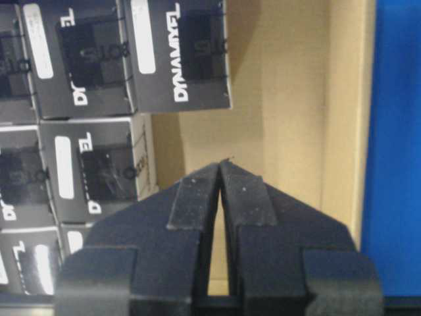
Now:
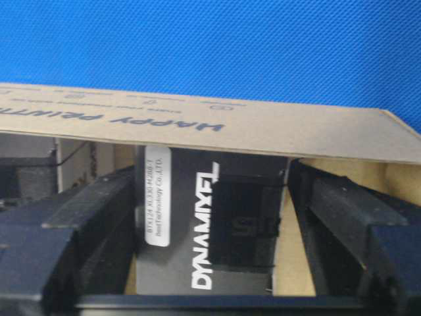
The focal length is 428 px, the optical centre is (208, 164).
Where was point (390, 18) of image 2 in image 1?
out of view
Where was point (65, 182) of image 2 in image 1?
[124, 33]
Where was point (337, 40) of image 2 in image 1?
out of view
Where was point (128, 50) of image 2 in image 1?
out of view
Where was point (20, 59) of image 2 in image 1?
out of view
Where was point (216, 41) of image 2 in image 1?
out of view
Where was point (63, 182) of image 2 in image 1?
[123, 32]
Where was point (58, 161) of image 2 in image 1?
[119, 17]
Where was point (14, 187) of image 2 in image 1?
[90, 40]
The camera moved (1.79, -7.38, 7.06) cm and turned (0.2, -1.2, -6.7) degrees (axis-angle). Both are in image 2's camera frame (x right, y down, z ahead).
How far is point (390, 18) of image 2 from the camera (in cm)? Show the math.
In image 1: out of view, so can't triangulate
Depth ~ 16.5 cm
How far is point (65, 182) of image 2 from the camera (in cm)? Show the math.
In image 1: (124, 33)
Lens distortion: small
Corrected for the turn = (124, 33) rotated by (-0.2, 1.2, 6.7) degrees = (149, 27)
Parallax in y = 27 - 182 = -155 px
Pixels from centre = 27 - 164 = -137 px
Depth = (focal length * move down - pixels from centre * move ahead) / parallax = (428 * (-7.38) - (-137) * 7.06) / (-155) = (-3158.64 - (-967.22)) / (-155) = -2191.42 / (-155) = 14.1 cm
